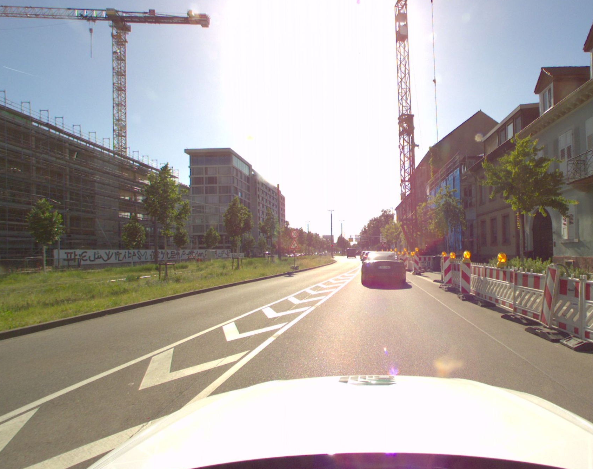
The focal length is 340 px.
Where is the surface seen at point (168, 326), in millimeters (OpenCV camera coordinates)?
(-2481, 1865, 7525)

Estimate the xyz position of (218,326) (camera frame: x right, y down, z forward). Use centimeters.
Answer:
(-149, 185, 726)

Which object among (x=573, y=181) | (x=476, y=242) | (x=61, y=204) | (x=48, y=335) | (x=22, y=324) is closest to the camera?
(x=48, y=335)

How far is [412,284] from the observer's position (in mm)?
14153

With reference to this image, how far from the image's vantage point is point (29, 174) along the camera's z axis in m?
55.5

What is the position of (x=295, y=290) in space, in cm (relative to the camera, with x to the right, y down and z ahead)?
(8, 212, 1328)

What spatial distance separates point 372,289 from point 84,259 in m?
51.7

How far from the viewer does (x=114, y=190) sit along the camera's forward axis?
71.2 metres

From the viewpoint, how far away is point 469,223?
2780 centimetres

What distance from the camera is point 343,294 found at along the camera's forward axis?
11409 millimetres

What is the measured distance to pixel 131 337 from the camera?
6.75 m

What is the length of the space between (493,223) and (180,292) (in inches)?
932

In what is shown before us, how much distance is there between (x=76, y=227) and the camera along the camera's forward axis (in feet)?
218

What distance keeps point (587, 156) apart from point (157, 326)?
18415 mm

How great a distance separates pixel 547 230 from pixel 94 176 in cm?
6932

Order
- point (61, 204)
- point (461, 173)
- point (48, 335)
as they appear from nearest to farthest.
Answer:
point (48, 335), point (461, 173), point (61, 204)

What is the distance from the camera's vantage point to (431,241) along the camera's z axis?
30.2 m

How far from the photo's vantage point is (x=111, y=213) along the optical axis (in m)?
69.9

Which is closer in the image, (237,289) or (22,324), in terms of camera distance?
(22,324)

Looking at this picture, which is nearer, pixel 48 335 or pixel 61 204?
pixel 48 335

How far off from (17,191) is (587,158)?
7023 centimetres

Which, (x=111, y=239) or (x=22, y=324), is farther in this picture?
(x=111, y=239)

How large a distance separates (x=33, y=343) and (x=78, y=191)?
61.4m
